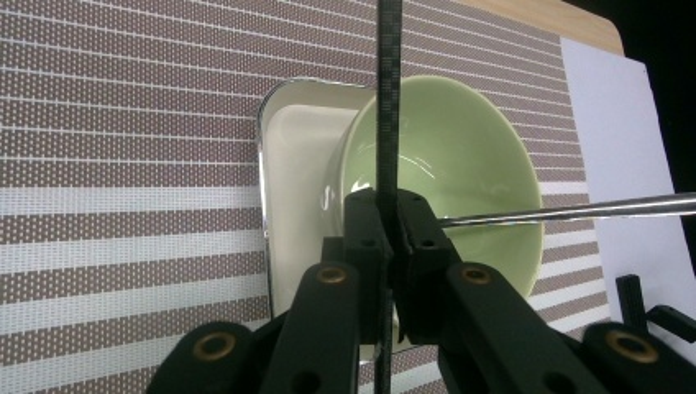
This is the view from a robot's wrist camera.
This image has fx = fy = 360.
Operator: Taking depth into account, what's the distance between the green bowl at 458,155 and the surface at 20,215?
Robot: about 208 mm
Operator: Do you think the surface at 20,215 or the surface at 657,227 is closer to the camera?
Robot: the surface at 20,215
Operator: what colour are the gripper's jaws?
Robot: they're black.
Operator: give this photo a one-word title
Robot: tableware
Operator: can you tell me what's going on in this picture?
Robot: a black gripper is in front of a light green bowl and a pale tray on a striped woven mat, with a shiny metal rod reaching in from the right.
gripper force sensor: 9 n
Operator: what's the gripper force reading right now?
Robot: the gripper force reads 9 n.
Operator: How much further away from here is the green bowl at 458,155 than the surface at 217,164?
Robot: about 28 mm
